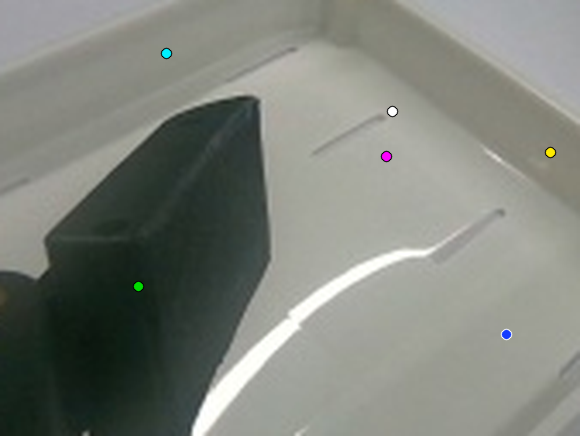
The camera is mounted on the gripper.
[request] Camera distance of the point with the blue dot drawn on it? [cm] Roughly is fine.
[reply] 23
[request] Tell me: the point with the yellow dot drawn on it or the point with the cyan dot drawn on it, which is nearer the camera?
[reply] point with the yellow dot drawn on it
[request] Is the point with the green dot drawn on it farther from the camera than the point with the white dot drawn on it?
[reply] No
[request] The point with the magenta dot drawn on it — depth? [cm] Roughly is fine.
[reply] 28
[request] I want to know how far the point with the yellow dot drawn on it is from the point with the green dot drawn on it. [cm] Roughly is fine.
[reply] 21
